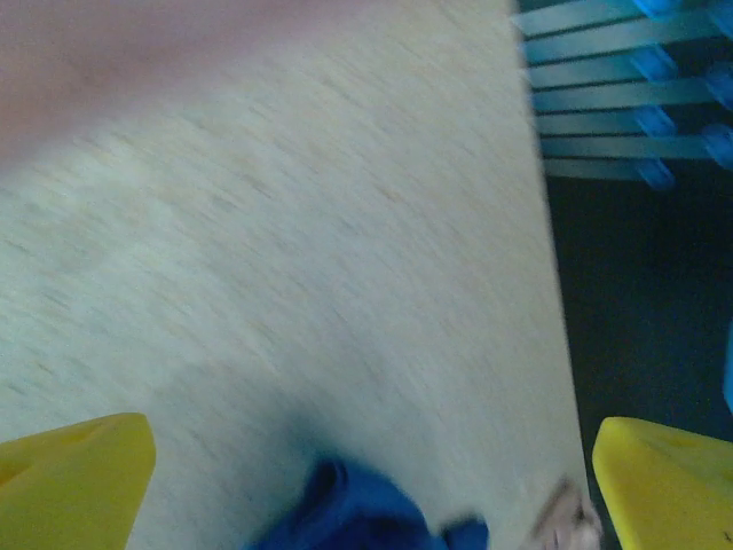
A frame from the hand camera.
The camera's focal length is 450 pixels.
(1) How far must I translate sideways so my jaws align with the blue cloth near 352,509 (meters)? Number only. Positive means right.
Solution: -0.012
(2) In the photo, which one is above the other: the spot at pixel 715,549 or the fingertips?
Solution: the fingertips
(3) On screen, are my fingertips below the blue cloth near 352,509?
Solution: no
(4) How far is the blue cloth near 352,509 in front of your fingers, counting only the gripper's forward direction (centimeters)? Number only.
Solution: 11.0
